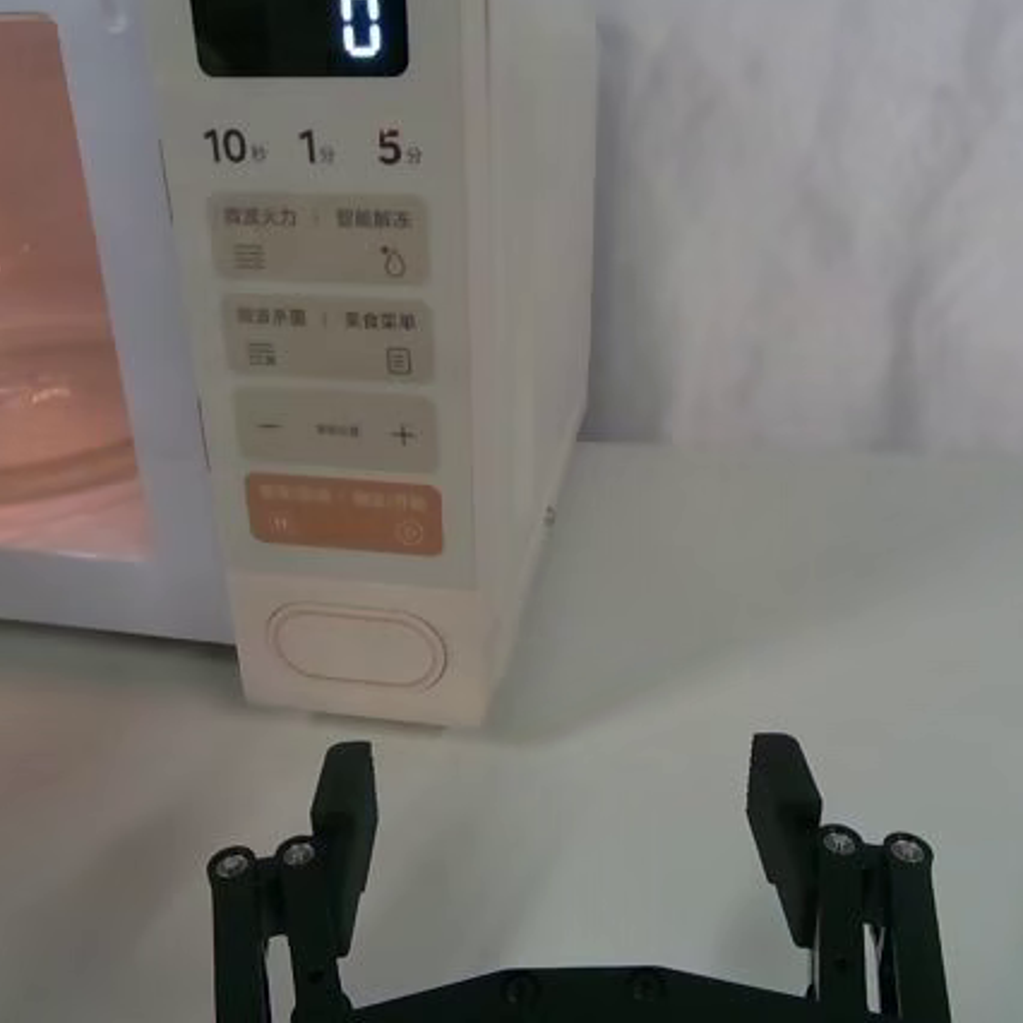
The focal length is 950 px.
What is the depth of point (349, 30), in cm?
22.0
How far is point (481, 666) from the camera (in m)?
0.292
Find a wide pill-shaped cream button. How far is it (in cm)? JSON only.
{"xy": [363, 649], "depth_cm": 29.4}
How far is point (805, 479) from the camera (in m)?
0.497
